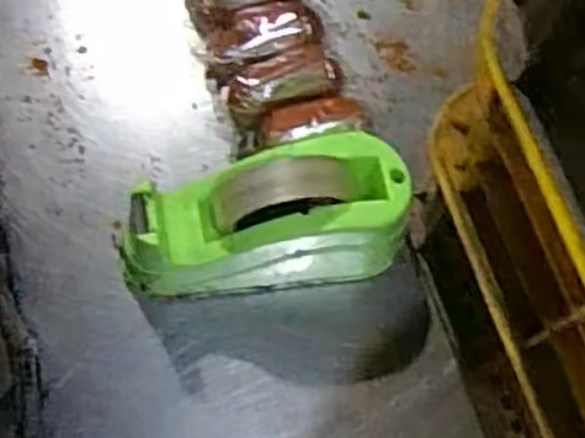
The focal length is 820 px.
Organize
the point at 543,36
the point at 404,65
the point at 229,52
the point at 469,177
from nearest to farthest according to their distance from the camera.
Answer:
1. the point at 543,36
2. the point at 469,177
3. the point at 229,52
4. the point at 404,65

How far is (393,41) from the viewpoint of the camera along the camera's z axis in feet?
2.304

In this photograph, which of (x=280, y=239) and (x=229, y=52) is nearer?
(x=280, y=239)

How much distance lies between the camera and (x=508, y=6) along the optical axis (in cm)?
37.9

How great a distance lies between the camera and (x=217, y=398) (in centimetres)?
60.6

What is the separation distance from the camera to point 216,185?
0.553 metres

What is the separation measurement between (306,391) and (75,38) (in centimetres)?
35.7

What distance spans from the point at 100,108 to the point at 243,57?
15.1 cm

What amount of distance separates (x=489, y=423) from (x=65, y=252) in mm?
341

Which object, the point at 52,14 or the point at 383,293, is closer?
the point at 383,293

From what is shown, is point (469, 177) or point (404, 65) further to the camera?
point (404, 65)

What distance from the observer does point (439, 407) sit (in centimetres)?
59.3

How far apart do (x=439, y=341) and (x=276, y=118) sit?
0.665 ft

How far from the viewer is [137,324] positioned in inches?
24.54

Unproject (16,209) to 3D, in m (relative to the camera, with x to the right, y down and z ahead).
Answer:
(-0.222, -0.007, 0.656)

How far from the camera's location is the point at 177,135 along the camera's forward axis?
0.674 metres

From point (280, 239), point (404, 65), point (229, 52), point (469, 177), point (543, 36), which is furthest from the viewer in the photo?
point (404, 65)

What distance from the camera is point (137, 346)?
618 millimetres

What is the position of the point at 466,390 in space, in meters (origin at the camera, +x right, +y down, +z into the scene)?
(0.124, 0.123, 0.592)

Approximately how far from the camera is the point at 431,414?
0.593 meters

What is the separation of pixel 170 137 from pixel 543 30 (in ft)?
1.259

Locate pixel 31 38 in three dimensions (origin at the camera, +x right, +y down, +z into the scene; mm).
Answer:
(-227, -157, 710)

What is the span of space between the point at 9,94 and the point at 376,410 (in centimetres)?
40.2
